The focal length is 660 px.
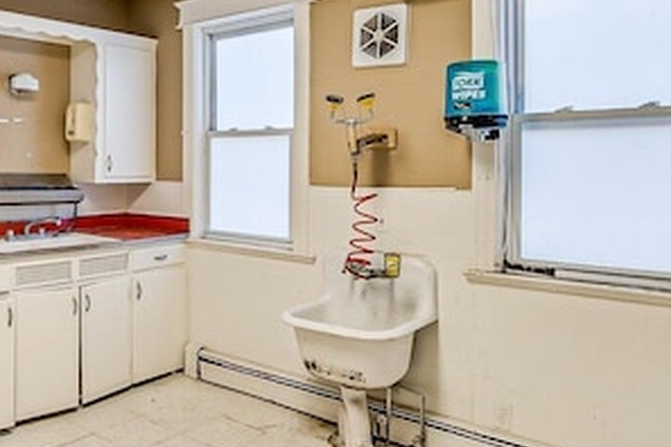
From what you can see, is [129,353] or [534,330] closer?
[534,330]

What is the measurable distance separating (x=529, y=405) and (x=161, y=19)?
324 centimetres

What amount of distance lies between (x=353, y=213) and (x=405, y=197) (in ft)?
1.01

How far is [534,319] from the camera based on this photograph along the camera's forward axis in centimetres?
313

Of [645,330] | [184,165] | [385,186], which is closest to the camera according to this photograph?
[645,330]

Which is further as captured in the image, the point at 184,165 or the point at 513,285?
the point at 184,165

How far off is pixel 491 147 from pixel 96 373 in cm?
246

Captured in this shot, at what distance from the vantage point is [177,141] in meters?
4.35

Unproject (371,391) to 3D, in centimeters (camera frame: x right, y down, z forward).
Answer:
(15, 83, 348)

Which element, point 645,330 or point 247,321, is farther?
point 247,321

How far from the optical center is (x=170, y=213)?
4.43 m

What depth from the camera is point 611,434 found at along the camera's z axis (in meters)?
3.00

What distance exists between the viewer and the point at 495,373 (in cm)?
324

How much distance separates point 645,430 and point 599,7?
1.73 metres

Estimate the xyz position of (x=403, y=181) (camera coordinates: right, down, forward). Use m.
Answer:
(0.31, -0.22, 3.43)

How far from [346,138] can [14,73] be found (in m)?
2.17

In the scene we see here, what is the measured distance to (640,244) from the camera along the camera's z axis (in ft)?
9.92

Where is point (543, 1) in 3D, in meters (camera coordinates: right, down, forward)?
(0.91, -1.02, 3.14)

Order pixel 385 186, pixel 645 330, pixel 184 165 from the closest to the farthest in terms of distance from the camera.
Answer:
pixel 645 330, pixel 385 186, pixel 184 165

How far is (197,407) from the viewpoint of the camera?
3779 millimetres

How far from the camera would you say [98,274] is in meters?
3.67

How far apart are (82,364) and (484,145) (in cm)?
243

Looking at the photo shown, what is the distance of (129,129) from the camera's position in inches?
167
